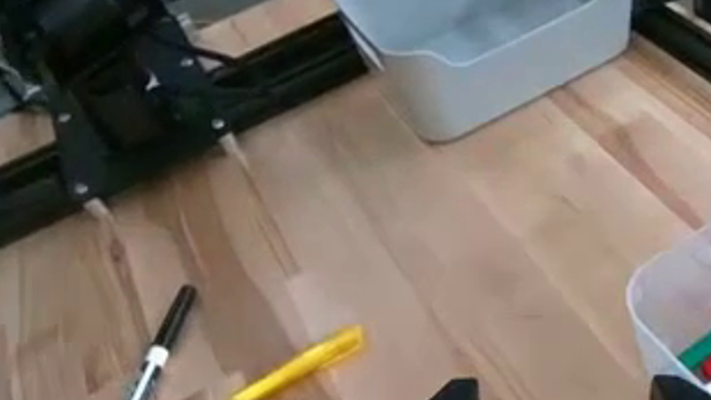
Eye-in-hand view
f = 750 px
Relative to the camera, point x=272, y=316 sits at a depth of 471 millimeters.
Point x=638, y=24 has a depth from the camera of 548 millimeters.
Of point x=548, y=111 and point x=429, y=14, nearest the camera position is point x=548, y=111.
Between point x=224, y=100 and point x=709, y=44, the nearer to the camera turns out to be point x=709, y=44.
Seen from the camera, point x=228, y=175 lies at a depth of 588 millimeters.
